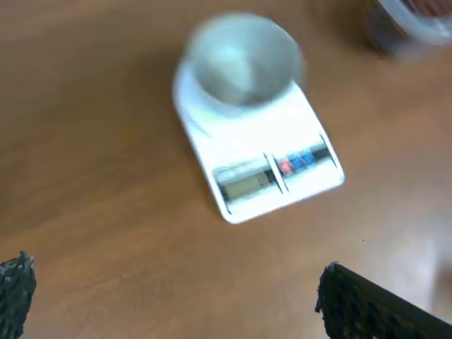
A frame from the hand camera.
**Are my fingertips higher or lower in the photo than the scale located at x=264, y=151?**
In the photo, the fingertips appear lower than the scale located at x=264, y=151.

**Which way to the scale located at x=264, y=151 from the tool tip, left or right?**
Right, judging by the image.

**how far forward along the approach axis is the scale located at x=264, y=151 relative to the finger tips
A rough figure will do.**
0.26 metres.

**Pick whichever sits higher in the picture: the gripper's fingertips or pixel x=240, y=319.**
The gripper's fingertips are higher in the picture.

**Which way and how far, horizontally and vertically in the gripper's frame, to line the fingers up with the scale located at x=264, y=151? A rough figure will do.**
It's 0.10 metres right and 0.07 metres down.

